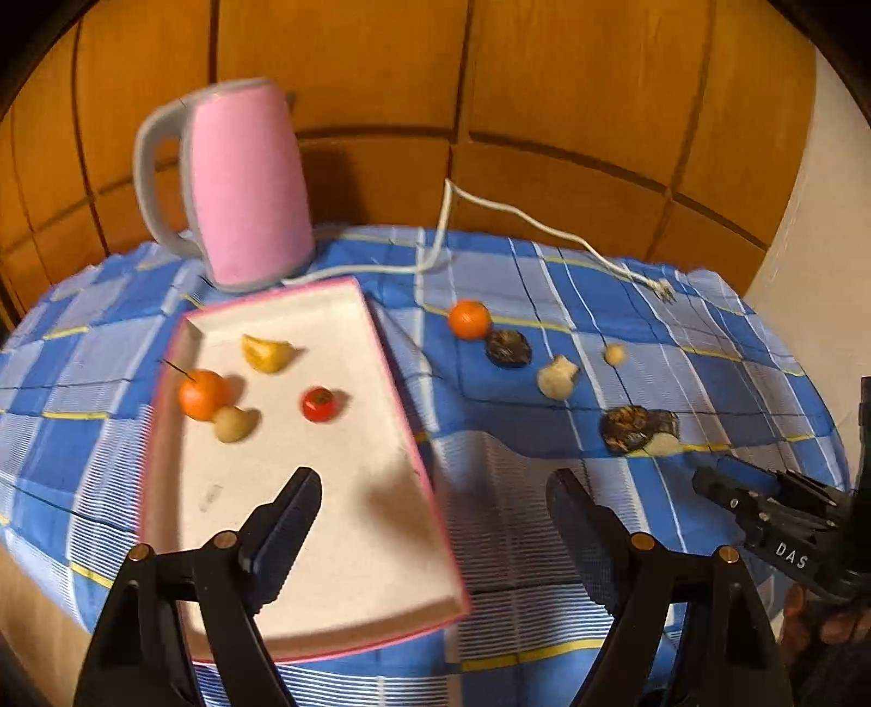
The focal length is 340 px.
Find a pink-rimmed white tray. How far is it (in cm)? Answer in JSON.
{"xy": [373, 578], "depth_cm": 16.5}
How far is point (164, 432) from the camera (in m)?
0.194
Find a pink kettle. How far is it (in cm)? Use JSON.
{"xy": [243, 185], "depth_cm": 25.2}
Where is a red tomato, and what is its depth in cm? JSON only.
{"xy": [319, 406], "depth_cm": 21.7}
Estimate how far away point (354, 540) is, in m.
0.180
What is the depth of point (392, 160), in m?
0.410
